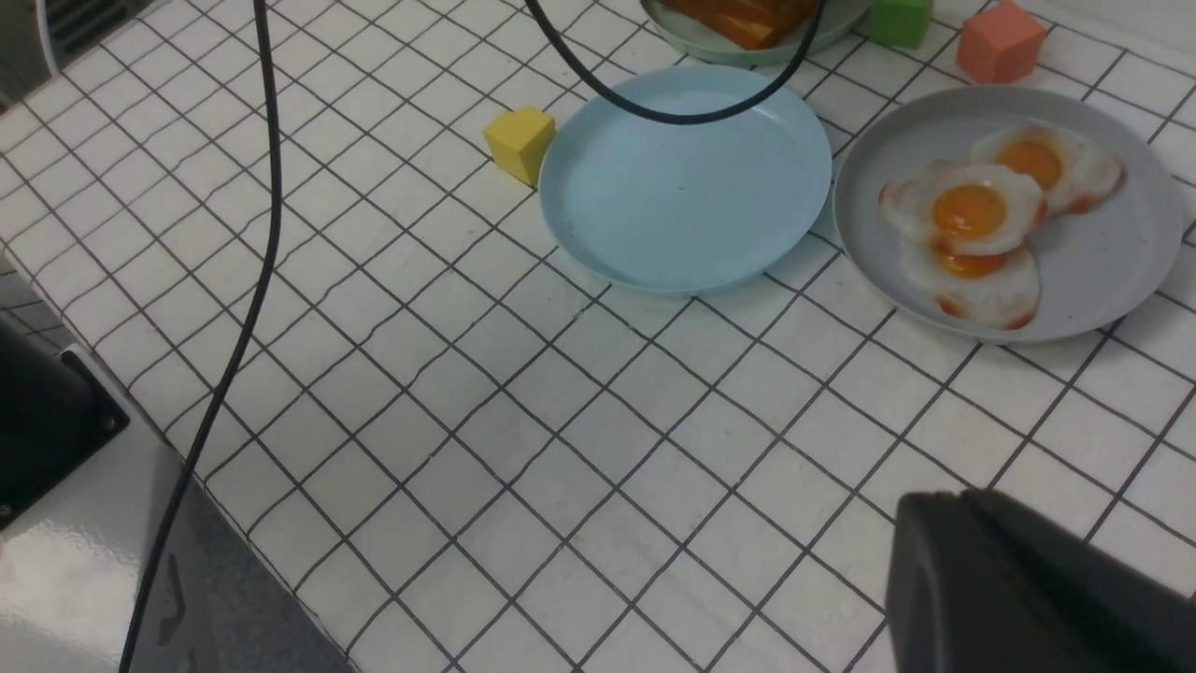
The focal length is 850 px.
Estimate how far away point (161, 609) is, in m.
0.51
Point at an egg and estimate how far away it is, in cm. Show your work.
Location: (1052, 155)
Edge pixels: (1004, 131), (1102, 199)
Size in pixels = √((1102 − 1004)² + (199 − 131)²) = 119 px
Physical size ≈ 7.2 cm
Distance = focal length × physical size / size in pixels = 850 × 7.2 / 119 = 51.4 cm
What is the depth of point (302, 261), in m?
0.58
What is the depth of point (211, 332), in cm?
56.2
